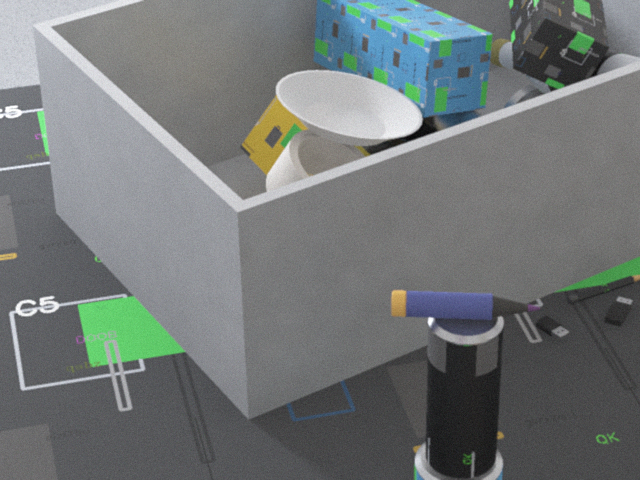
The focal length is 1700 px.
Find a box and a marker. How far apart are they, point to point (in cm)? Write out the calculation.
Box: at (558, 39), depth ~ 164.6 cm
Marker: at (454, 305), depth ~ 118.8 cm
Offset across the image ~ 27.6 cm
Depth offset = 164.6 - 118.8 = 45.8 cm
Distance = sqrt(offset across the image**2 + depth offset**2) = sqrt(27.6**2 + 45.8**2) = 53.5 cm
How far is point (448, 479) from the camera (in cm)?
125.9
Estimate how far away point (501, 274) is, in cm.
160.0
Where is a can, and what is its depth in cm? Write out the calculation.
Position in the image: (463, 395)
Edges: (427, 396), (499, 398)
Size in pixels = sqrt((499 - 427)**2 + (398 - 396)**2) = 72 px
True size ~ 5.2 cm
Depth = focal length * true size / size in pixels = 1700 * 5.2 / 72 = 122.8 cm
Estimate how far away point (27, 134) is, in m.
1.922
